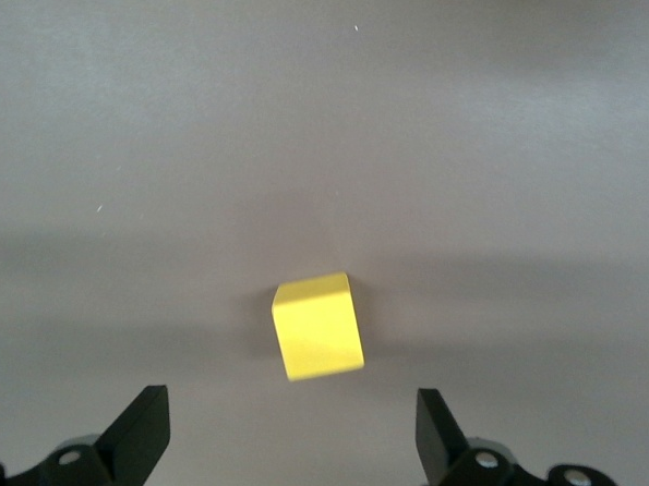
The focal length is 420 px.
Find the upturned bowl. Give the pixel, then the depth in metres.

There isn't an upturned bowl in this view.

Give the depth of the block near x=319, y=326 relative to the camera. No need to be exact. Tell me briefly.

0.26 m from the camera.

